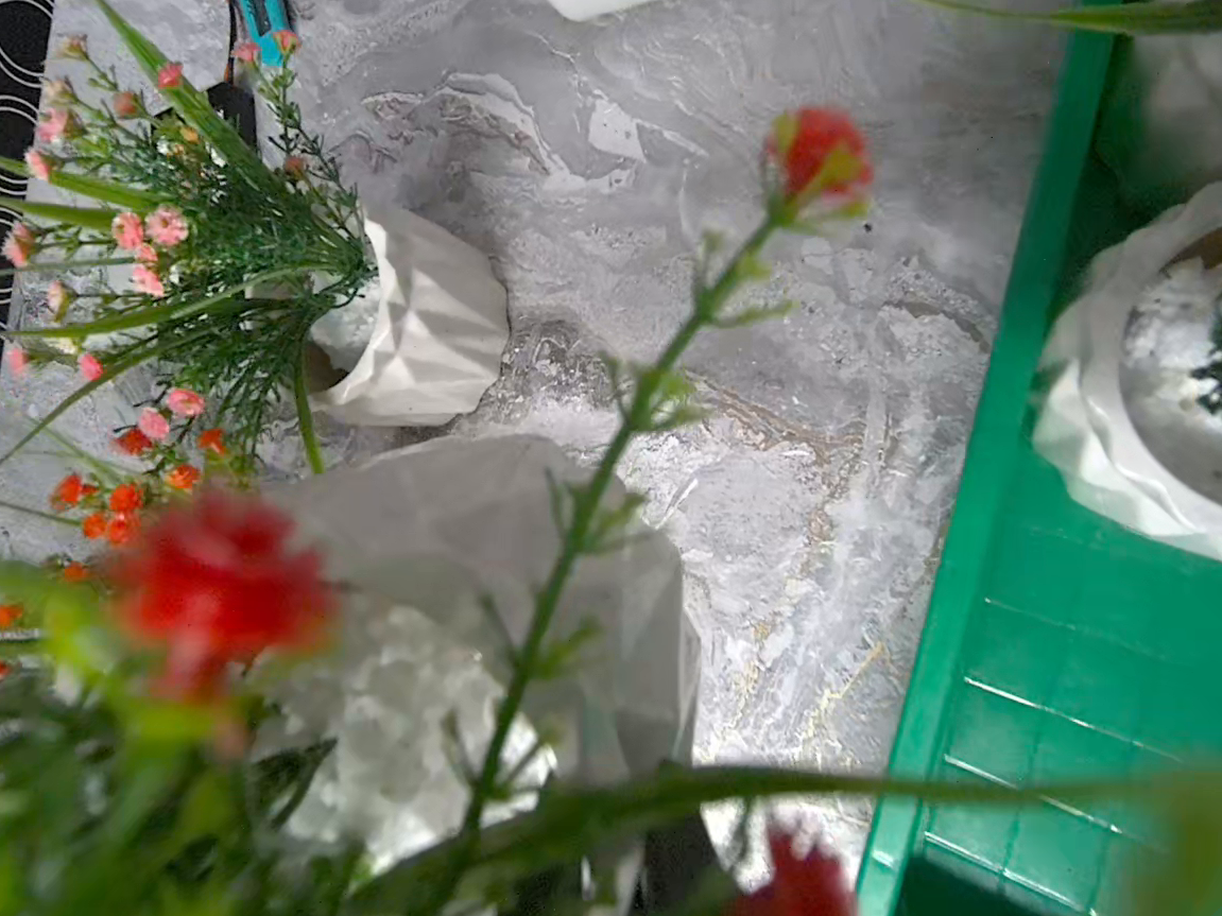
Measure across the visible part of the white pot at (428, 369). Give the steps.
Physical span ≈ 8.4 cm
Edges: (373, 425), (459, 239)
Span in the image = √((459 − 373)² + (425 − 239)²) = 205 px
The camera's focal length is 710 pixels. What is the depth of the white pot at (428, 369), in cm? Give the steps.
Depth = focal length × physical span / span in the image = 710 × 8.4 / 205 = 29.1 cm
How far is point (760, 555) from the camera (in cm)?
28.9
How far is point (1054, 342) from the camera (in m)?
0.20
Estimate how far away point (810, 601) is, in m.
0.28
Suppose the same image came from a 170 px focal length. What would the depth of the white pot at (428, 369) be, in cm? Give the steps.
Depth = focal length × physical span / span in the image = 170 × 8.4 / 205 = 7.0 cm
